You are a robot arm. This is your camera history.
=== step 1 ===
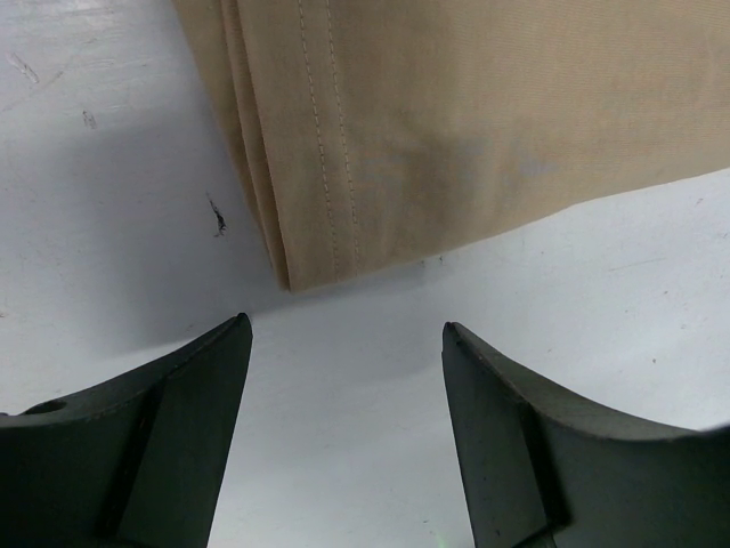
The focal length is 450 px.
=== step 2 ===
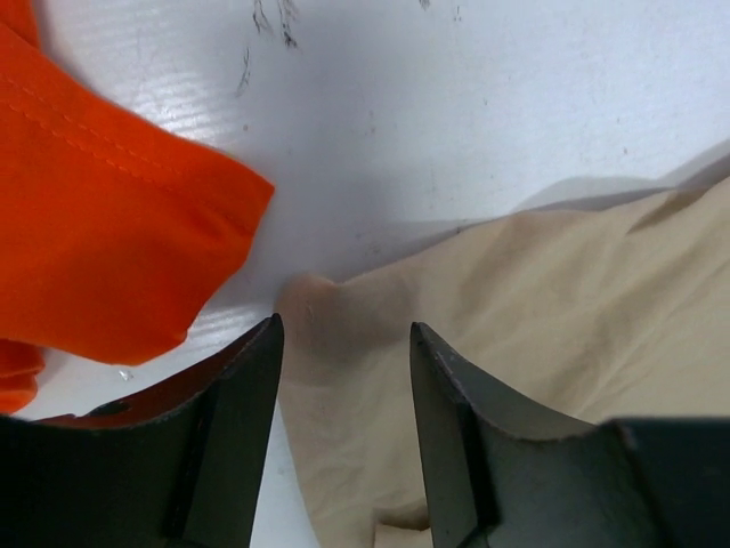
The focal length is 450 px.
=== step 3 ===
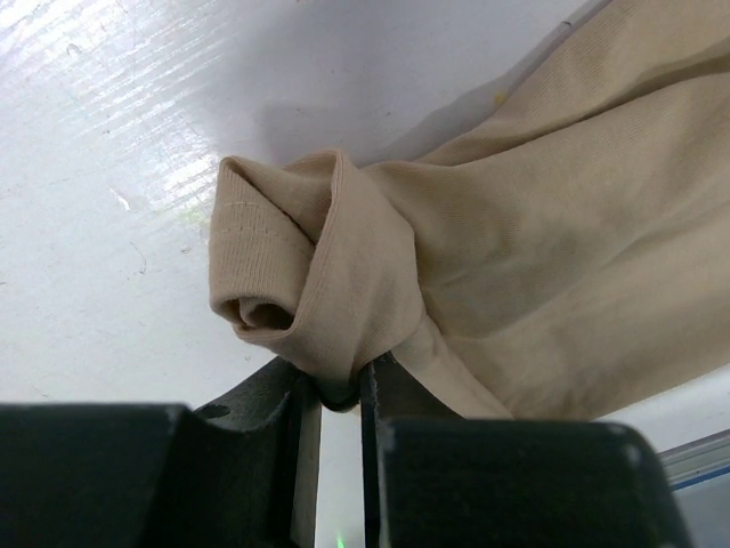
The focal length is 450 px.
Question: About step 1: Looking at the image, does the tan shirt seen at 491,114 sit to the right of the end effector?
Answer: Yes.

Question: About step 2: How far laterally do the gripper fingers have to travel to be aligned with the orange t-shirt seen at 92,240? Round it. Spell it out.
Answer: Left by seven centimetres.

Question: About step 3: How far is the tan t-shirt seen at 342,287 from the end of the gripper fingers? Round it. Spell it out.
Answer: Four centimetres.

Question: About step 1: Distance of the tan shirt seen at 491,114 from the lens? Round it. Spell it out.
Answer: Thirteen centimetres.

